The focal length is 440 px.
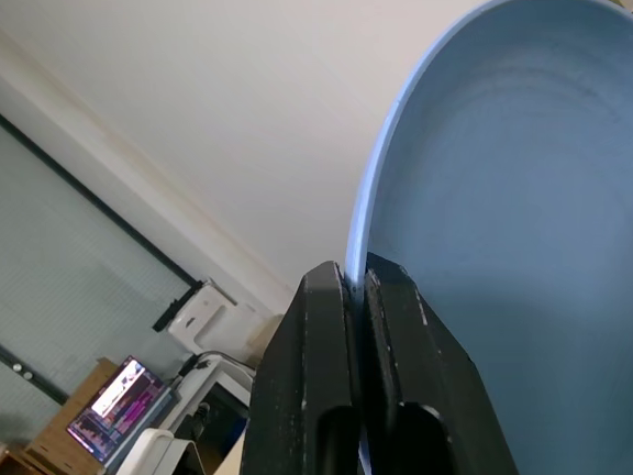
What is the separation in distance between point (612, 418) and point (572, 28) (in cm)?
12.8

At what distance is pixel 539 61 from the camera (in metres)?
0.14

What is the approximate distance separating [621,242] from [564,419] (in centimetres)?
6.9

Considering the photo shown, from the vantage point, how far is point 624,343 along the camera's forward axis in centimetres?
15.0

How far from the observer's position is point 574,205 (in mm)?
151

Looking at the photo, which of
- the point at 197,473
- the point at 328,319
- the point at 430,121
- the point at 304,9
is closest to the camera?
the point at 328,319

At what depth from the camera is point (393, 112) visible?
9.3 centimetres

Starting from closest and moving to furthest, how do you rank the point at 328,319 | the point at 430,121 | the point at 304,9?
1. the point at 328,319
2. the point at 430,121
3. the point at 304,9

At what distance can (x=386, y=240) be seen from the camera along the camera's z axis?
0.370ft

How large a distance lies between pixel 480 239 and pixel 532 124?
4.7 cm

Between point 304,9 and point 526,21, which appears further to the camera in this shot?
point 304,9

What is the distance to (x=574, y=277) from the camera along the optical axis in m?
0.15

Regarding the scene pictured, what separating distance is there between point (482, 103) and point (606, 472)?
0.12 m

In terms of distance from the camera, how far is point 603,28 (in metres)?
0.14

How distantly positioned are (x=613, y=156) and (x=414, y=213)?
96mm

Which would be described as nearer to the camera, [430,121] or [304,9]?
[430,121]

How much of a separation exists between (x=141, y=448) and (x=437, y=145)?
0.641 feet

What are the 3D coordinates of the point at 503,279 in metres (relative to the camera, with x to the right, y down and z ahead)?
(0.057, 0.013, 0.132)

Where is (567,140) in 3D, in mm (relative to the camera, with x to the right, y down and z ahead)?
(88, -34, 153)

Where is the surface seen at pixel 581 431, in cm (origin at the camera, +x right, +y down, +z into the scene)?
(8.6, 6.3, 14.0)

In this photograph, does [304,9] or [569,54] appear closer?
[569,54]

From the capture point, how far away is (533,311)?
0.14 m

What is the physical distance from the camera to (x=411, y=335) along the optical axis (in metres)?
0.07
